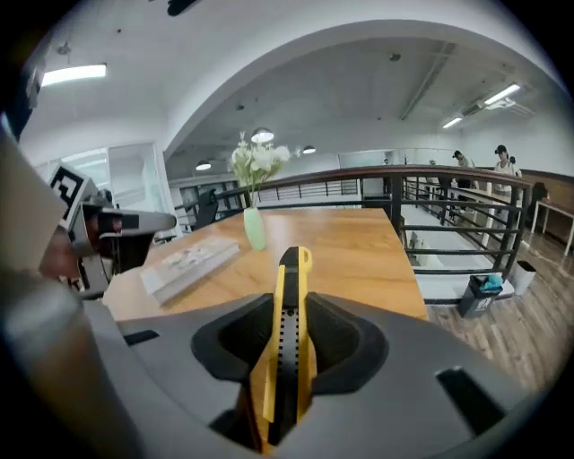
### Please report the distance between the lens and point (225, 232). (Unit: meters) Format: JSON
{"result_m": 0.656}

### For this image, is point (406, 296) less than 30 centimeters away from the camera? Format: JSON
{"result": true}

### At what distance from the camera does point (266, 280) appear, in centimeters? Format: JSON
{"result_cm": 28.8}

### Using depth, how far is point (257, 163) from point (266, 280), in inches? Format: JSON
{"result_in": 10.5}

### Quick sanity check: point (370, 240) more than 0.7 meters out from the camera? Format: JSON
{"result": false}

